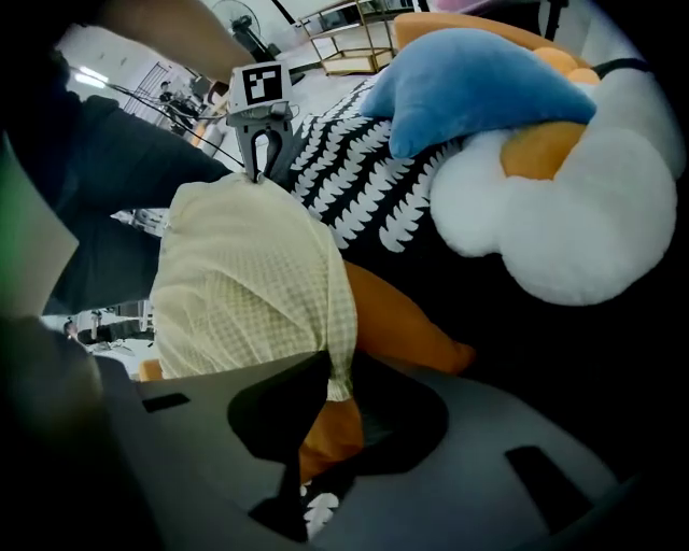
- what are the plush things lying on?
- black fabric with a white leaf-like pattern
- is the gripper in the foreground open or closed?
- it looks closed on the fabric, or very nearly so.
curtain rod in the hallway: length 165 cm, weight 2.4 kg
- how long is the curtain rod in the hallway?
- the curtain rod in the hallway is 165 cm long.
- Is the camera closer to point x=462, y=189 than to point x=263, y=202? (Y/N)
- Y
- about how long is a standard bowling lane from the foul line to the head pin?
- it's 60 feet, or about 18.3 metres.
- How much distance lies between point x=462, y=256 and point x=346, y=245, point to point?
- 152 millimeters
- Can you tell if the orange cushion at x=398, y=311 is more than 300 millimeters away from the camera? (Y/N)
- N
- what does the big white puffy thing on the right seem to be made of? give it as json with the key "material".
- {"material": "soft plush fabric"}
